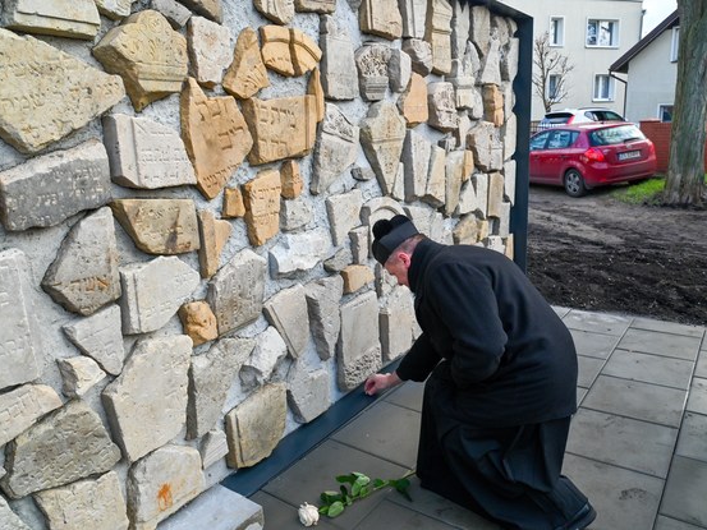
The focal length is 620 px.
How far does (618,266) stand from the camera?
21.3 feet

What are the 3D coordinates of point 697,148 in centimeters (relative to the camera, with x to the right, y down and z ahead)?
(560, -190, 1005)

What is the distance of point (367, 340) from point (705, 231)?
22.7 feet

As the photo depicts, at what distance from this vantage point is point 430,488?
259cm

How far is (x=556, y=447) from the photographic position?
235 centimetres

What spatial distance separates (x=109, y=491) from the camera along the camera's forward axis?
1913 millimetres

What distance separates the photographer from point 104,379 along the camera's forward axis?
188 cm

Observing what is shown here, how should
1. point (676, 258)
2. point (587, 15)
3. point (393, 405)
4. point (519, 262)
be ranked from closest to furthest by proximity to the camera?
point (393, 405) < point (519, 262) < point (676, 258) < point (587, 15)

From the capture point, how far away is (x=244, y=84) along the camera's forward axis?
7.34ft

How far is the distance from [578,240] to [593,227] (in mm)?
1074

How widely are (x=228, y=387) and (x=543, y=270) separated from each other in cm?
475

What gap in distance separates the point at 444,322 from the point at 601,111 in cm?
1956

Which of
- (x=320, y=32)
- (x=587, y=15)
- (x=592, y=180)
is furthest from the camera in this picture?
(x=587, y=15)

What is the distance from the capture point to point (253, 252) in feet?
7.95

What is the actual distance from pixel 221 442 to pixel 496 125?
2.93 m

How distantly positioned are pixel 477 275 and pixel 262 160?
92 centimetres

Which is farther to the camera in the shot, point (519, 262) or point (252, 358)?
point (519, 262)

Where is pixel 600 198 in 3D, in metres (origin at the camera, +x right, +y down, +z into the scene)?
(4.63, -1.25, 11.57)

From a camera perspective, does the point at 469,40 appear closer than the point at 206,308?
No

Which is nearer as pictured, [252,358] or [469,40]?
[252,358]

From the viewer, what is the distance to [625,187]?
12.1 metres

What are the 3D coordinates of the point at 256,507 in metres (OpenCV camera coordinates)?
(-0.35, 0.88, 2.23)

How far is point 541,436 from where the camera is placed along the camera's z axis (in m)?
2.32
